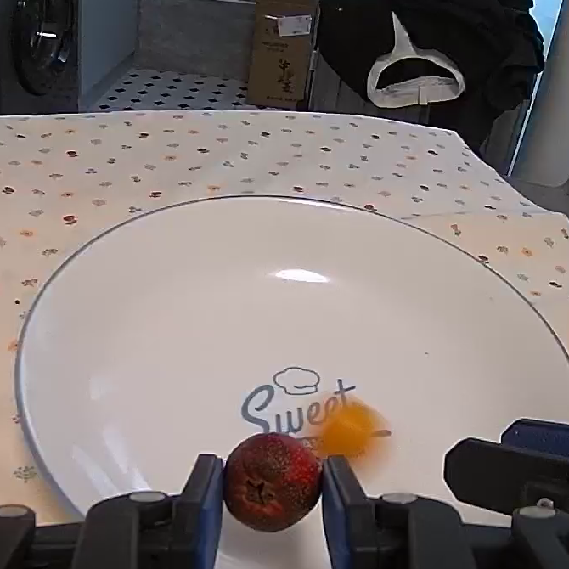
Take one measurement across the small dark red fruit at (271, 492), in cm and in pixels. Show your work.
Real size ≈ 2.3 cm
Opposite edges: (270, 532), (274, 433)
Size in the image = √((274 − 270)² + (532 − 433)²) = 99 px
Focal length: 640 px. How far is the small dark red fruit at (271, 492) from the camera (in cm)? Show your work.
Distance from the camera = focal length × real size ÷ size in the image = 640 × 2.3 ÷ 99 = 14.9 cm
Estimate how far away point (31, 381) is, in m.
0.19
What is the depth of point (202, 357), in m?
0.25
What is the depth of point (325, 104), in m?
1.18
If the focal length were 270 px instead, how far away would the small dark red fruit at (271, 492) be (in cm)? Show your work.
Distance from the camera = focal length × real size ÷ size in the image = 270 × 2.3 ÷ 99 = 6.3 cm
